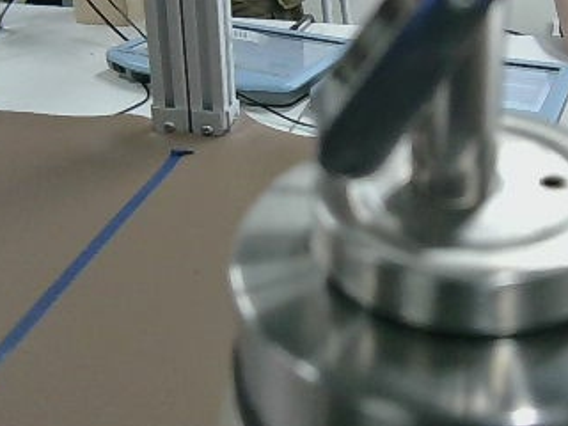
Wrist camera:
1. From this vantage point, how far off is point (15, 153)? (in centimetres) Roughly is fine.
Looks like 68 cm.
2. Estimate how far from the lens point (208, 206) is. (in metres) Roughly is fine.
Around 0.59 m.
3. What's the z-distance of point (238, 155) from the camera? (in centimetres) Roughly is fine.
Somewhere near 67 cm.
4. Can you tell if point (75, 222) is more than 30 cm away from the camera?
Yes
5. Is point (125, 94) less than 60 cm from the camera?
No
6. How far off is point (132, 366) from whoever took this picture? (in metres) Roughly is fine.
Depth: 0.44 m.
